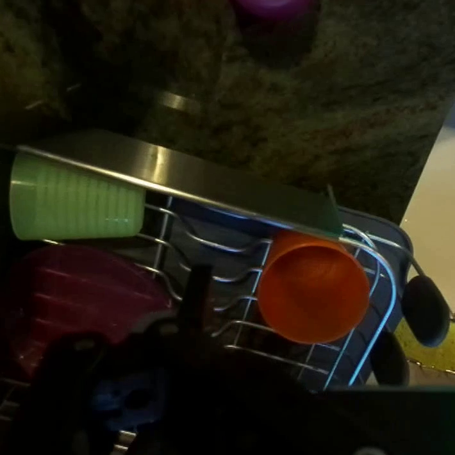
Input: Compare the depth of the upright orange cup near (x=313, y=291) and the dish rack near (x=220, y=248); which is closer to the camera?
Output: The upright orange cup.
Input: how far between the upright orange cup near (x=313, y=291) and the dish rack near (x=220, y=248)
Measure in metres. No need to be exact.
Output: About 0.11 metres.
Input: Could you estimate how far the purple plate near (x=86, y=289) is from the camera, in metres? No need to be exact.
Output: About 0.43 metres.
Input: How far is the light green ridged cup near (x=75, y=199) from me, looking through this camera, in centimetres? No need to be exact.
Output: About 32 centimetres.
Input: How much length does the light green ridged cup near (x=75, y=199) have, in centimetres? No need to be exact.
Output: About 9 centimetres.
